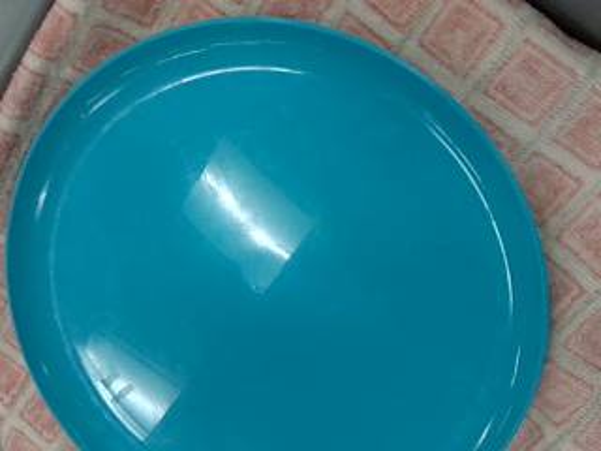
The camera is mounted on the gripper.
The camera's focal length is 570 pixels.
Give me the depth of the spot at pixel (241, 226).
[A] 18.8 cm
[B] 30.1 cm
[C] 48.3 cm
A
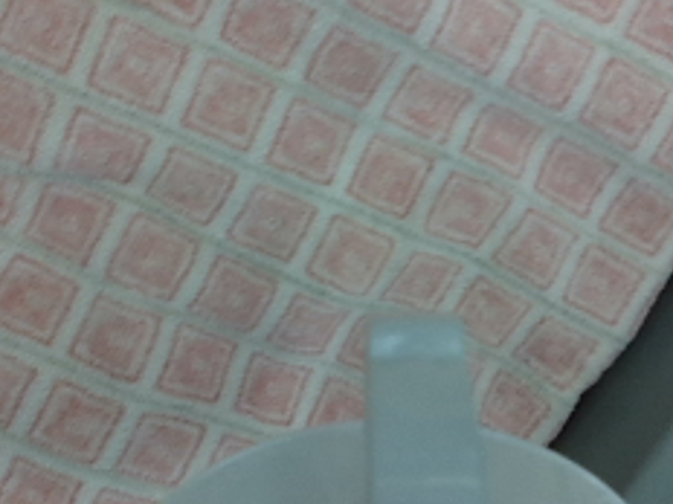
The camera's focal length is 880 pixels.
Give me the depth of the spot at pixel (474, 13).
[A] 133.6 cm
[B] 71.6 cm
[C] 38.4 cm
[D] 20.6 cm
D
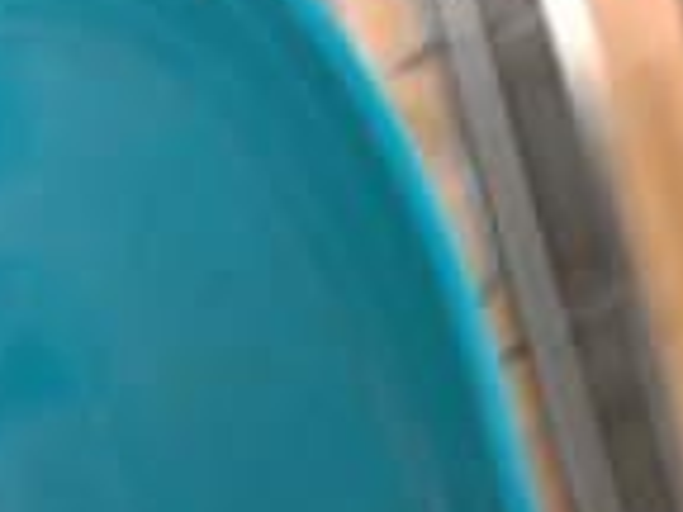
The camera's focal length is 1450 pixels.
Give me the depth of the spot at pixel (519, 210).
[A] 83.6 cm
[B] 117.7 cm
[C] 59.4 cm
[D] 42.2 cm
D
